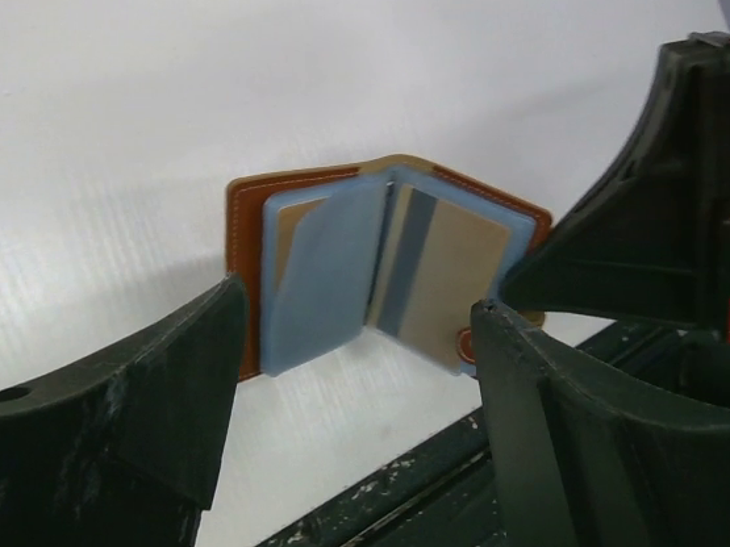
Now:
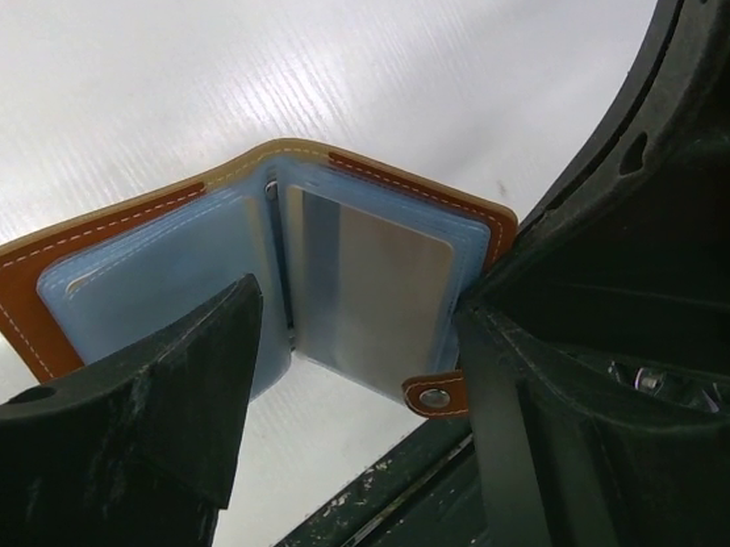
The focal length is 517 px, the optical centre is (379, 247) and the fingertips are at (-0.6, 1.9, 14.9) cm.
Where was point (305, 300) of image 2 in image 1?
[389, 276]
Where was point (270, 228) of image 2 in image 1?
[382, 214]
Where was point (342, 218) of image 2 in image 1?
[436, 209]
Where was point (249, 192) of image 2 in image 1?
[379, 183]
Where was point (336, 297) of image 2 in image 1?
[415, 272]
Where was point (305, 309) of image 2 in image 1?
[387, 284]
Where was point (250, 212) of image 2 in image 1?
[376, 197]
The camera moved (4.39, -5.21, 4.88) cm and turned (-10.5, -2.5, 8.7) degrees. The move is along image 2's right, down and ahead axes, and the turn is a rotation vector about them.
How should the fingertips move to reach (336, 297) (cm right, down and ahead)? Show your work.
Match in image 1: (415, 272)
Lens distortion: small
Corrected for the turn = (415, 272) rotated by (10.5, 2.5, -8.7) degrees = (434, 169)
Shift in y = 169 - 297 = -128 px
Pixels from centre = 169 - 247 = -78 px
Depth = (focal length * move down - pixels from centre * move ahead) / shift = (517 * (-5.21) - (-78) * 4.88) / (-128) = (-2693.57 - (-380.64)) / (-128) = -2312.93 / (-128) = 18.1 cm
Right of the camera = (x - centre x) * depth / focal length = (336 - 379) * 18.1 / 517 = -1.5 cm
Down from the camera = (y - centre y) * depth / focal length = (297 - 247) * 18.1 / 517 = 1.8 cm
From the fingertips = (right, down, depth) - fingertips = (-1.5, 1.8, 18.1) - (-0.6, 1.9, 14.9) = (-0.9, -0.1, 3.2) cm
Would closing now pinch that exact spot? no
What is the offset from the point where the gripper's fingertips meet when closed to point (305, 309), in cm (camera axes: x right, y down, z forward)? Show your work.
Match in image 1: (387, 284)
Lens distortion: small
Corrected for the turn = (387, 284) rotated by (10.5, 2.5, -8.7) degrees = (408, 186)
Shift in y = 186 - 309 = -123 px
Pixels from centre = 186 - 247 = -61 px
Depth = (focal length * move down - pixels from centre * move ahead) / shift = (517 * (-5.21) - (-61) * 4.88) / (-123) = (-2693.57 - (-297.68)) / (-123) = -2395.89 / (-123) = 19.5 cm
Right of the camera = (x - centre x) * depth / focal length = (305 - 379) * 19.5 / 517 = -2.8 cm
Down from the camera = (y - centre y) * depth / focal length = (309 - 247) * 19.5 / 517 = 2.3 cm
From the fingertips = (right, down, depth) - fingertips = (-2.8, 2.3, 19.5) - (-0.6, 1.9, 14.9) = (-2.2, 0.4, 4.6) cm
Would closing now pinch that exact spot? no
